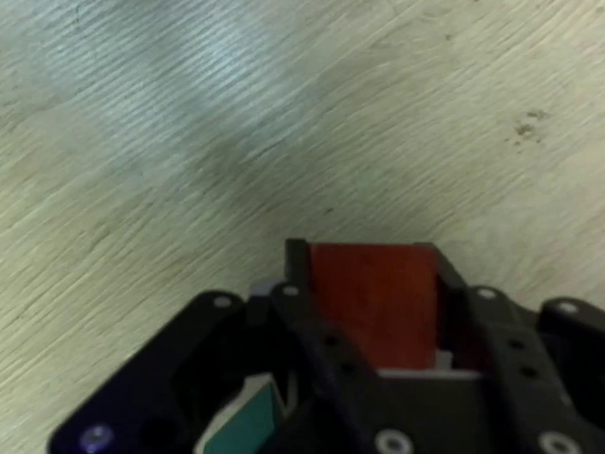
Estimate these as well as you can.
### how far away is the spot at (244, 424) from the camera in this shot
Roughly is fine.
24cm

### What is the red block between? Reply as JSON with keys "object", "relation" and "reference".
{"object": "red block", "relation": "between", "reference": "black gripper fingers"}

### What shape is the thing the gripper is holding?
It looks like a cube or a squarish block.

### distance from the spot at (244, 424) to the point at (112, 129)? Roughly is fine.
17cm

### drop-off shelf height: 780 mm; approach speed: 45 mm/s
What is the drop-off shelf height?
The drop-off shelf height is 780 mm.

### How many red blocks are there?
Just one.

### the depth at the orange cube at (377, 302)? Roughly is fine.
15cm

